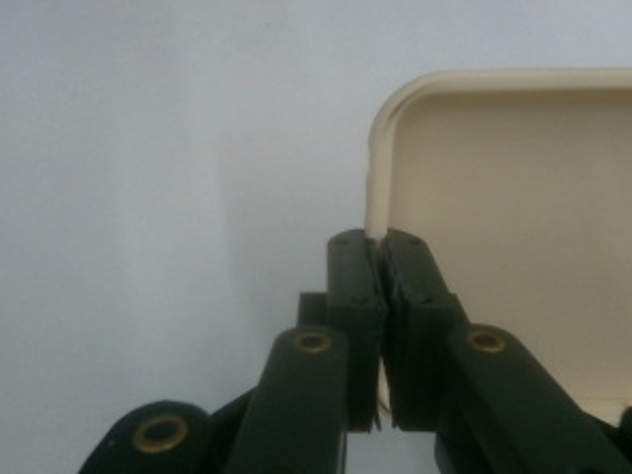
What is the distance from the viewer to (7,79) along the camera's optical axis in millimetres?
177

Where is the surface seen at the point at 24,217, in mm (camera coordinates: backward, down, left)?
(-162, -7, 100)

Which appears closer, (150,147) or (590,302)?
(590,302)

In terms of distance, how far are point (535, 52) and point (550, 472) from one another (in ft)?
0.78

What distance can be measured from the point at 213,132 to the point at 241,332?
3.14 inches

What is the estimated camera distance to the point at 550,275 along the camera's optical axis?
0.312 feet

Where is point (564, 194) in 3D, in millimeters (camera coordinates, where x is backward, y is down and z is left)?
(-89, -8, -49)

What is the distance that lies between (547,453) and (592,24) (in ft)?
0.90

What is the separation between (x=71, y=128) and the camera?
0.17 meters

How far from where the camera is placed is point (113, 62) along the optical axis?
0.19m

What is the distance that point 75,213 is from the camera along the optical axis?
165mm

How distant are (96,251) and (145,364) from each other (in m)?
0.04

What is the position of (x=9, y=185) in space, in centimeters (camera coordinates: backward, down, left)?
(-16.4, -1.8, 10.7)

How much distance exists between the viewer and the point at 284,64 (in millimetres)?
203

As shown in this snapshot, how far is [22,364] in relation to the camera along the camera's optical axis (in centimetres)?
14.7

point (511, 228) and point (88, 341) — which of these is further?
point (88, 341)

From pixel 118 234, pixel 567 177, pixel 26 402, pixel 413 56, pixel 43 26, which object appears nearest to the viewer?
pixel 567 177

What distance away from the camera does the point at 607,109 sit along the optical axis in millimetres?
84

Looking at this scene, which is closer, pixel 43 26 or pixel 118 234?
pixel 118 234

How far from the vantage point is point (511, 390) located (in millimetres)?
57

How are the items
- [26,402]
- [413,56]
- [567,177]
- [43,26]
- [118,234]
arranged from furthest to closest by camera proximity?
[413,56]
[43,26]
[118,234]
[26,402]
[567,177]

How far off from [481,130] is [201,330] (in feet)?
0.38

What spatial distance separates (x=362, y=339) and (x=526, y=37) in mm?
226
